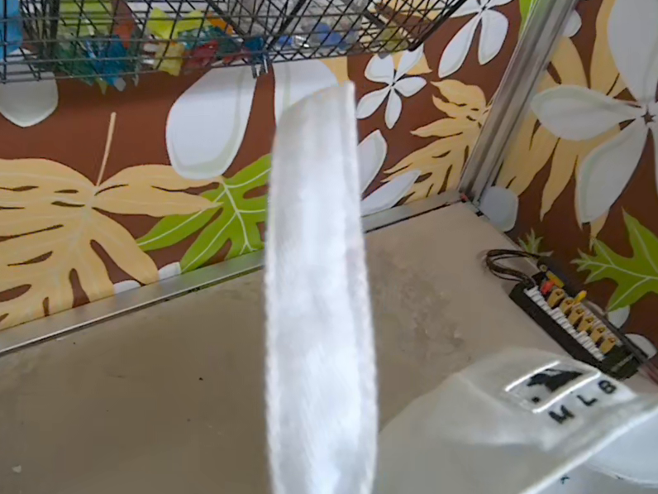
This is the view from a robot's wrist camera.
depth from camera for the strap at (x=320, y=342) Somewhere near 82 millimetres.
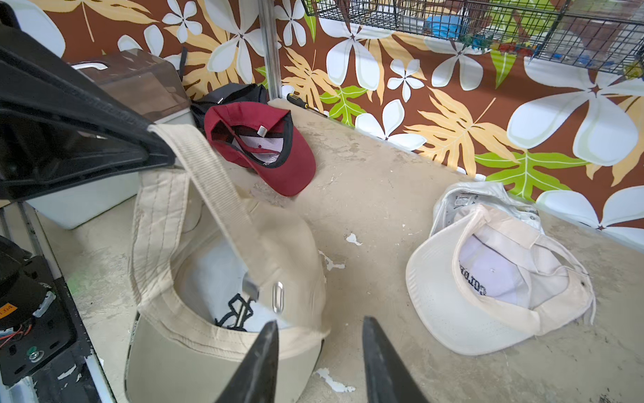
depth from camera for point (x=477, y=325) Somewhere near 344 millimetres.
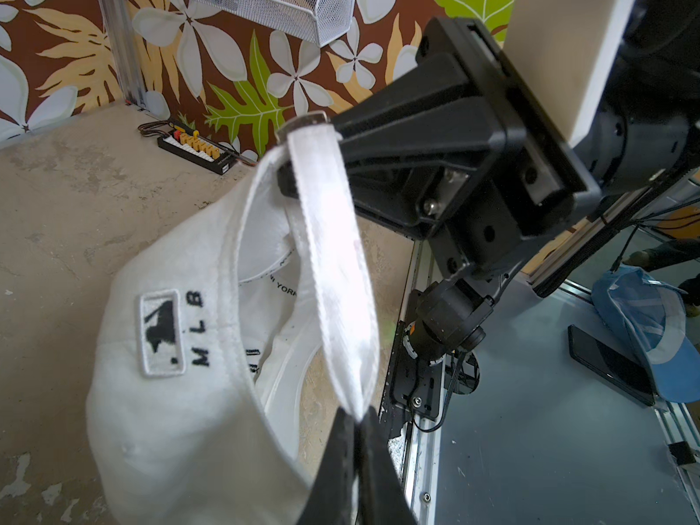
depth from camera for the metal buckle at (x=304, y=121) Somewhere near 103 millimetres.
